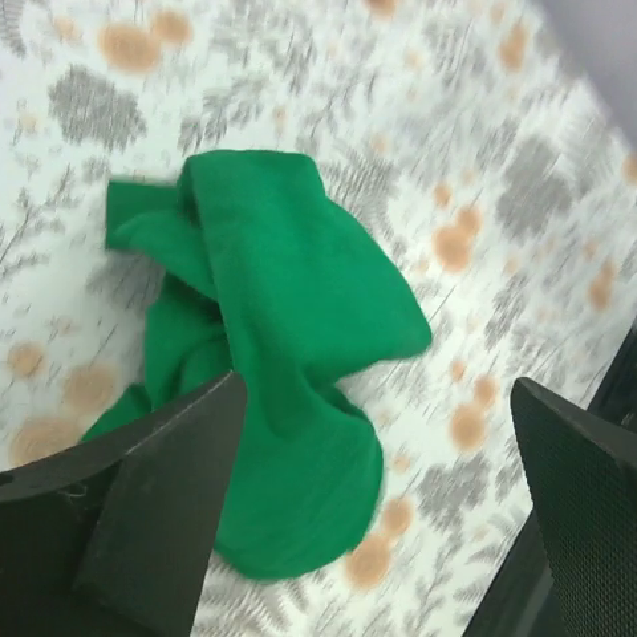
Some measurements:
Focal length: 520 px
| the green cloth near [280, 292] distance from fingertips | 15.6 centimeters. |
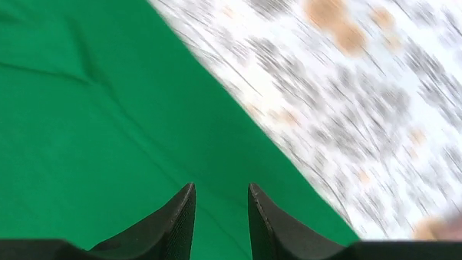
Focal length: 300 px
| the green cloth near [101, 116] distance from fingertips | 24.3 centimeters. |
